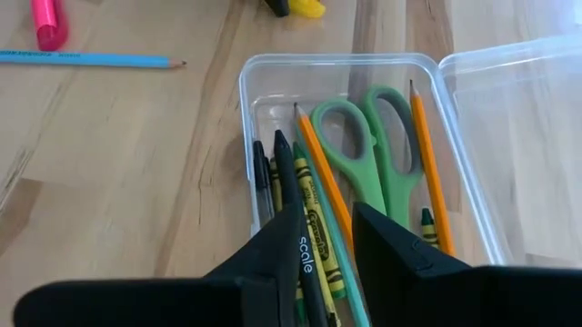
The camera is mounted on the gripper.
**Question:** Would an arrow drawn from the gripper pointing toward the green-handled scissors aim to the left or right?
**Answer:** right

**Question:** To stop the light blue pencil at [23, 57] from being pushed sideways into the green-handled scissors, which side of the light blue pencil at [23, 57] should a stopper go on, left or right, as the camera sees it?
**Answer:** right

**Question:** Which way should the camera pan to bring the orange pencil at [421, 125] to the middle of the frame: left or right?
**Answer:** right

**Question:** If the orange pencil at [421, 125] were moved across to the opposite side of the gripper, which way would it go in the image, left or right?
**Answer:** left

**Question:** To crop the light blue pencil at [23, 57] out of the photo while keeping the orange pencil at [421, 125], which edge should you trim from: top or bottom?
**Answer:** top

